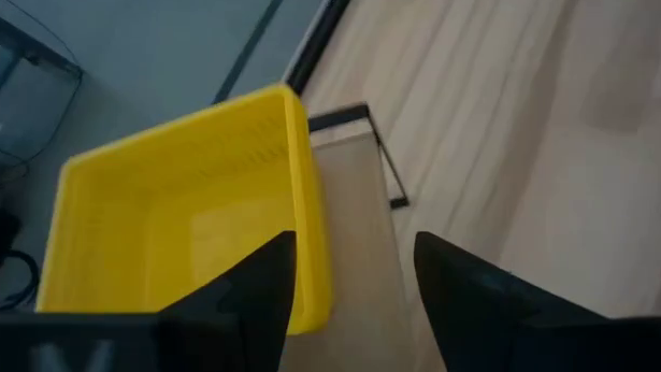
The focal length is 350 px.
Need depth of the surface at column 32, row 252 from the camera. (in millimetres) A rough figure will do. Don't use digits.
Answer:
One thousand seven hundred forty-one millimetres.
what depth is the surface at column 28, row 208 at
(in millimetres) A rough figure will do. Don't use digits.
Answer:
One thousand eight hundred sixty-five millimetres.
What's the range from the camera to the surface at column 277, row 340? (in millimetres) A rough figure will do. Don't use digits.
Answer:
Eighty-one millimetres.
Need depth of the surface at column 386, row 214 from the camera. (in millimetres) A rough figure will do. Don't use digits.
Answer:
Two hundred one millimetres.
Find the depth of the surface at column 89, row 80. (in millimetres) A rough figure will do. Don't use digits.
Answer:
Two thousand eighty-three millimetres.
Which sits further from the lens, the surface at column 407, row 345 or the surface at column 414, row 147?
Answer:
The surface at column 414, row 147.
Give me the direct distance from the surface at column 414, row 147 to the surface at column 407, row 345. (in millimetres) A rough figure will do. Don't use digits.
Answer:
Two hundred thirty millimetres.
